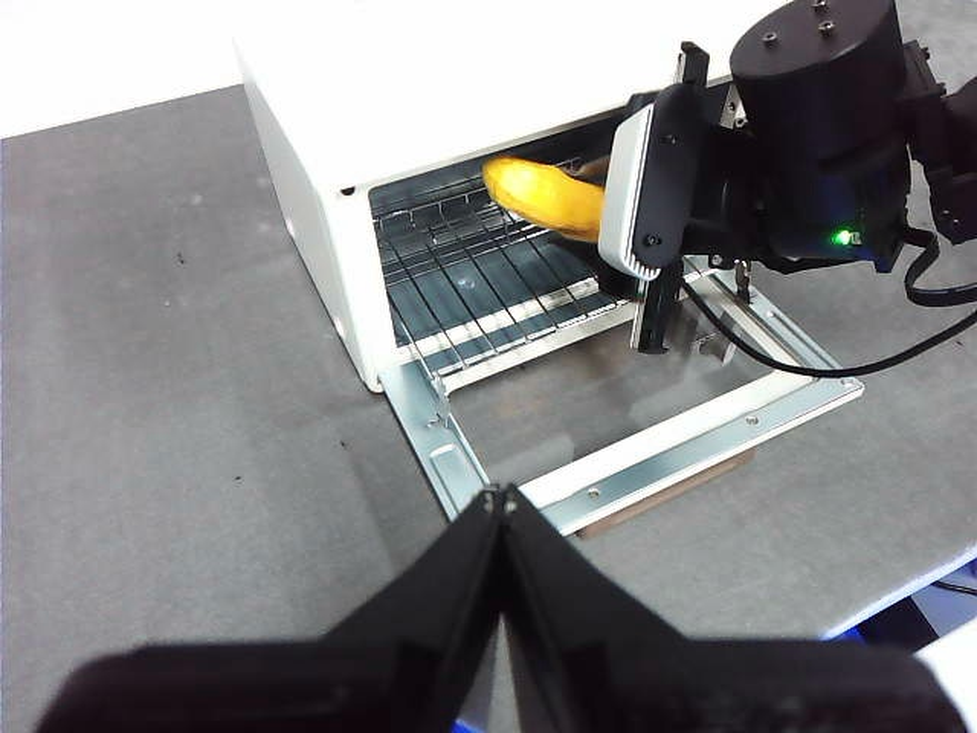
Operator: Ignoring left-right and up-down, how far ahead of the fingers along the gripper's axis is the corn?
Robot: Still 276 millimetres.
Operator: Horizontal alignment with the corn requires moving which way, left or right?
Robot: Hmm, right.
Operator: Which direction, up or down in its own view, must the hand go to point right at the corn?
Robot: Nudge it up.
